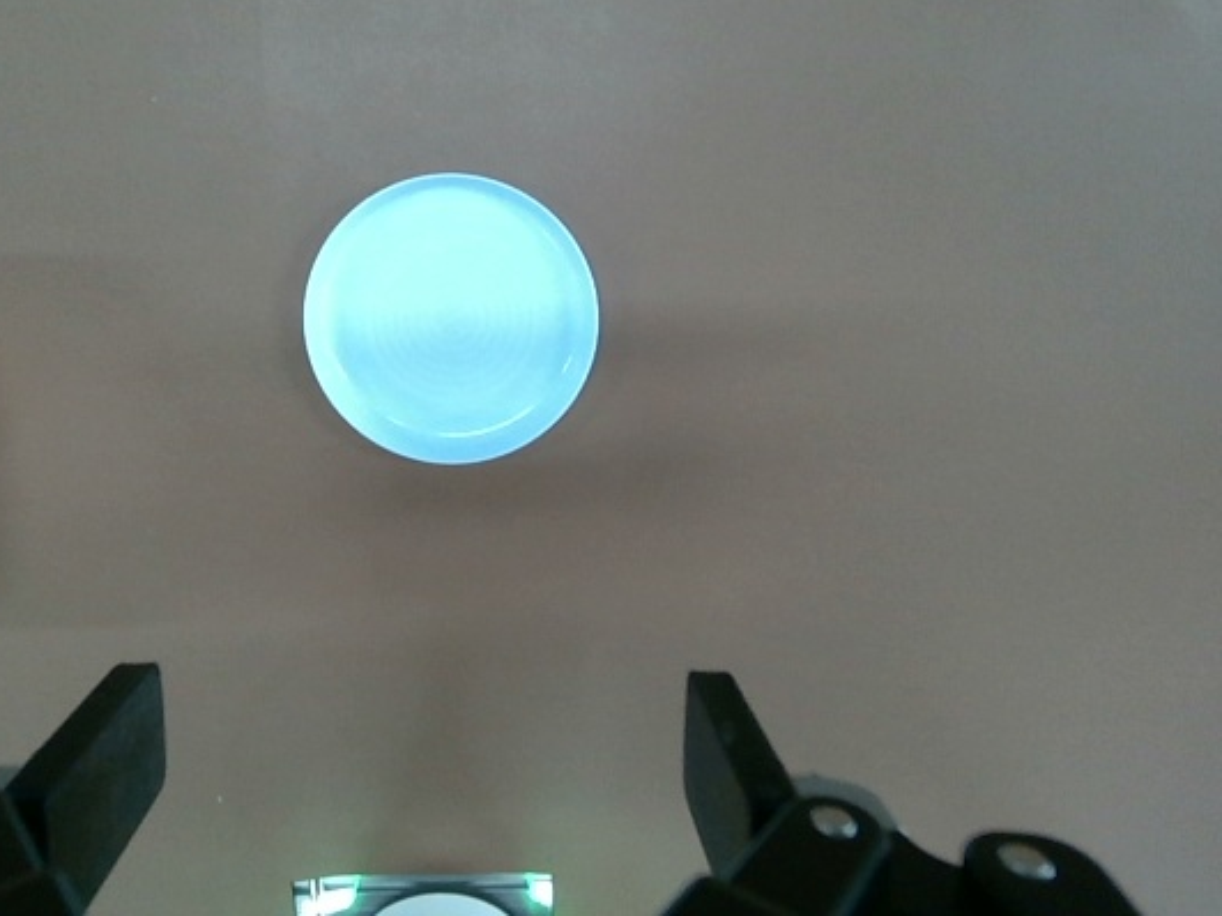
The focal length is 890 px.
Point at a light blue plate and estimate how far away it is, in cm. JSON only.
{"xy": [454, 321], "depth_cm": 57.2}
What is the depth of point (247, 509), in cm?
60.3
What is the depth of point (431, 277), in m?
0.565
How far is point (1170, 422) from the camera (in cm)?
60.0
